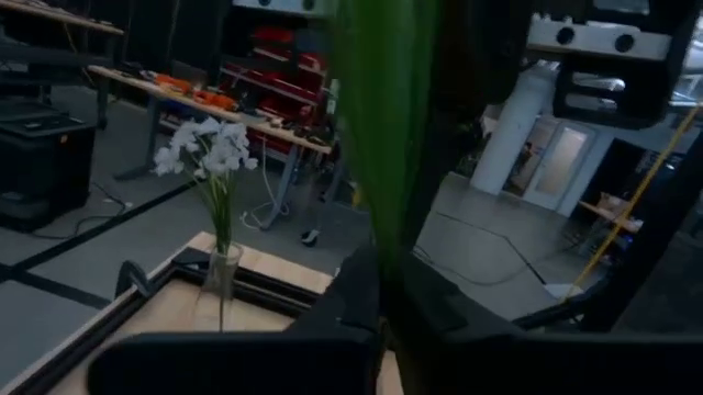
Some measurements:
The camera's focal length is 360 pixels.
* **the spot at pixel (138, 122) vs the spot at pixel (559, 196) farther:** spot at pixel (559, 196)
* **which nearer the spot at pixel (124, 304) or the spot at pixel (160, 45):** spot at pixel (124, 304)
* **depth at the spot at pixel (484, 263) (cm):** 361
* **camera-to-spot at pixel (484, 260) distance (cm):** 371
